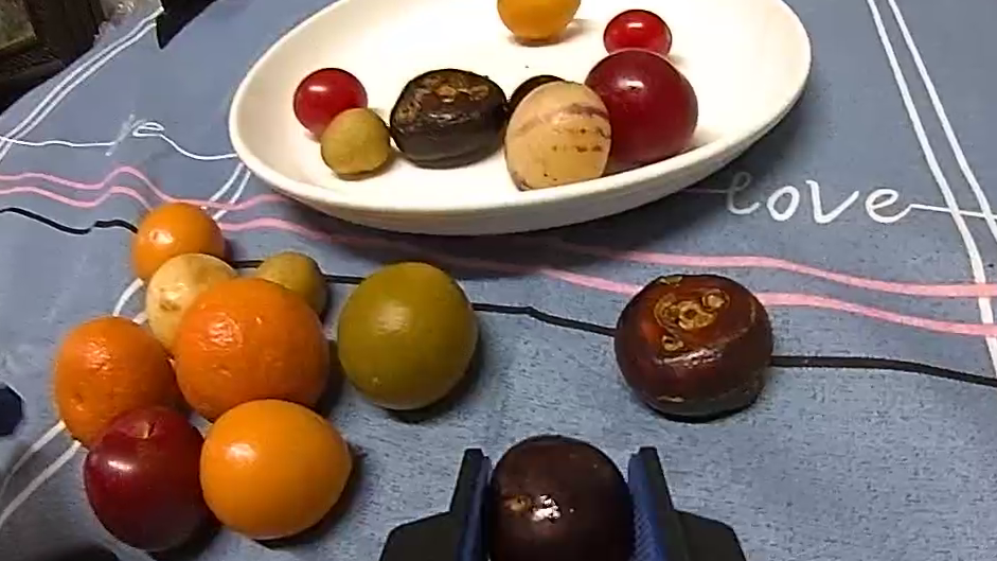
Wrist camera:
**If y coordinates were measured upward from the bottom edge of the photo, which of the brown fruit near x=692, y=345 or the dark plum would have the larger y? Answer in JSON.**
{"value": "the brown fruit"}

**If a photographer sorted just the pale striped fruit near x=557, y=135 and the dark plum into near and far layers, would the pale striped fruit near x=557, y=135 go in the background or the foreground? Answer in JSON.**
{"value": "the background"}

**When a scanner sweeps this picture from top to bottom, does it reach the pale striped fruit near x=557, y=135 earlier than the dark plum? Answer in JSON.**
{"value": "yes"}

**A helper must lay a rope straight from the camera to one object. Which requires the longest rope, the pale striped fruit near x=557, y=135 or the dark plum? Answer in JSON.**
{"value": "the pale striped fruit"}

